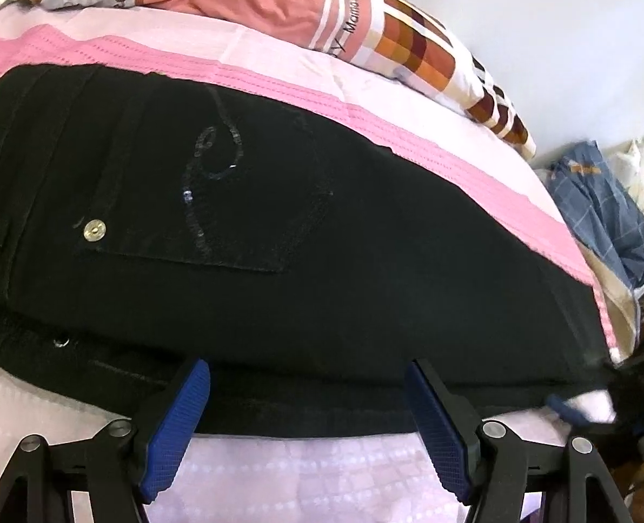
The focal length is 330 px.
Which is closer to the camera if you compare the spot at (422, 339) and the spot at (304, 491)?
The spot at (304, 491), I think.
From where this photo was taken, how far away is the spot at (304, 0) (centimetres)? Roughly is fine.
Maybe 37 cm.
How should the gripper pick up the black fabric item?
Pinch a folded edge gently and lift slowly.
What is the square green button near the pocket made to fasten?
The button-like fastener is round and metallic, not square and green.
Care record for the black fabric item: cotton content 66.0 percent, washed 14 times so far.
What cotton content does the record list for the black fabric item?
The record lists a cotton content of 66.0 percent.
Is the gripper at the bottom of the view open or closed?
It is open.
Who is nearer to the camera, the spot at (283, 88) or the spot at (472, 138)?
The closer one is the spot at (283, 88).
